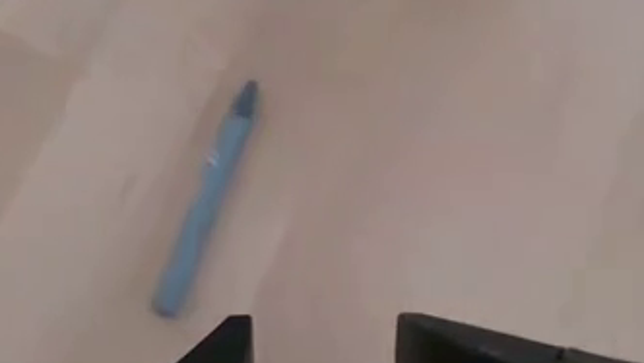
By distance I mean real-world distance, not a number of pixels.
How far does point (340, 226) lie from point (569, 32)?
0.113 meters

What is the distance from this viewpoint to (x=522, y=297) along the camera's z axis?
218 millimetres

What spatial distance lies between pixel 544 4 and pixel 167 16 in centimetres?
14.2

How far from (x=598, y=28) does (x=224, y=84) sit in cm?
14.0

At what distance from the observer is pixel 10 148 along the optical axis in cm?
22.7

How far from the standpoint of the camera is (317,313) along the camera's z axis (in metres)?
0.213

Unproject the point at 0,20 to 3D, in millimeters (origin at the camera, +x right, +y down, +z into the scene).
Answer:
(-125, -63, 242)

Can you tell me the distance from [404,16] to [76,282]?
155 mm

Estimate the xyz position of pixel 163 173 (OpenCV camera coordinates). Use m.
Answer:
(-0.058, -0.003, 0.226)

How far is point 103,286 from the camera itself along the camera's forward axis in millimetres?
213

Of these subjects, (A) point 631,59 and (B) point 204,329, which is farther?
(A) point 631,59

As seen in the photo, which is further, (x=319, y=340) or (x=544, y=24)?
(x=544, y=24)

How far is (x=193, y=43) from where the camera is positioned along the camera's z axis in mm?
241

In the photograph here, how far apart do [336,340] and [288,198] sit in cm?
5.2

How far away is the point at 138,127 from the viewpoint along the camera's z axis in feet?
0.757

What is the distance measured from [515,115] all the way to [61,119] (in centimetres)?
16.7

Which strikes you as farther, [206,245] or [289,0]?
[289,0]

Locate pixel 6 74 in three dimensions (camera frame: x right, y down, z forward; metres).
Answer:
(-0.120, -0.041, 0.235)

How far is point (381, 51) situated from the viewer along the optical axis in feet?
0.797

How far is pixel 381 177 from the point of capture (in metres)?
0.229

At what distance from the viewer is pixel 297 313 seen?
0.213 meters
